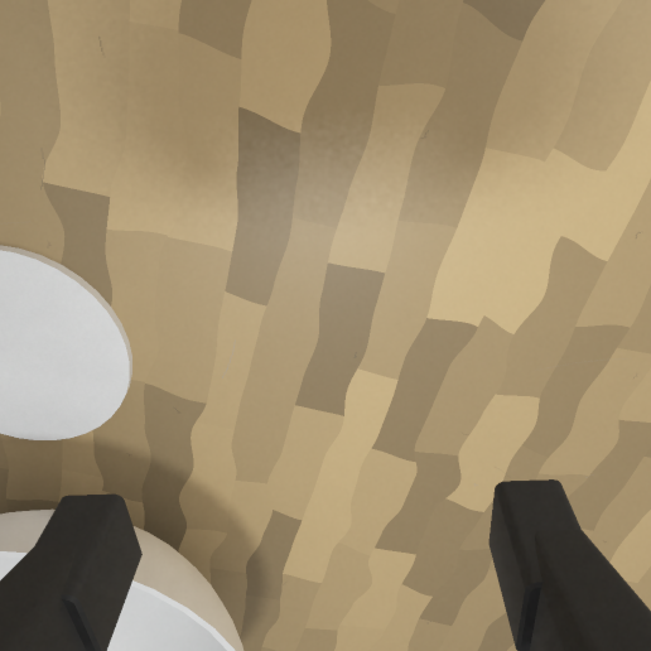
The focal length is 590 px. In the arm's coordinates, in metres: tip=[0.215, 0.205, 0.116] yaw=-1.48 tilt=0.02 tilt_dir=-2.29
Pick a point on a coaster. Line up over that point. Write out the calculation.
Coaster: pixel (49, 350)
Spot straight below the gripper: (325, 245)
Gap right in the picture ≈ -0.108 m
Gap up in the picture ≈ -0.034 m
Picture right, in the arm's axes = (cos(yaw), sin(yaw)) = (cos(-1.48), sin(-1.48)) = (0.091, -0.996)
Picture up, in the arm's axes = (-sin(yaw), cos(yaw)) = (0.996, 0.091)
Move = gap right * picture right + gap up * picture up = -0.108 * (0.091, -0.996) + (-0.034) * (0.996, 0.091) = (-0.044, 0.104) m
Target = tip + move = (0.215, 0.205) + (-0.044, 0.104) = (0.171, 0.309) m
Distance to move = sqrt((-0.044)^2 + 0.104^2) = 0.113 m
Lined up before moving (within 0.02 m)? 0.113 >= 0.02, so no
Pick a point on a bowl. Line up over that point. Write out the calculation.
Bowl: pixel (148, 627)
Spot straight below the gripper: (325, 245)
Gap right in the picture ≈ -0.109 m
Gap up in the picture ≈ -0.206 m
Picture right, in the arm's axes = (cos(yaw), sin(yaw)) = (cos(-1.48), sin(-1.48)) = (0.091, -0.996)
Picture up, in the arm's axes = (-sin(yaw), cos(yaw)) = (0.996, 0.091)
Move = gap right * picture right + gap up * picture up = -0.109 * (0.091, -0.996) + (-0.206) * (0.996, 0.091) = (-0.215, 0.090) m
Target = tip + move = (0.215, 0.205) + (-0.215, 0.090) = (0.000, 0.295) m
Distance to move = sqrt((-0.215)^2 + 0.090^2) = 0.233 m
Lined up before moving (within 0.02 m)? 0.233 >= 0.02, so no
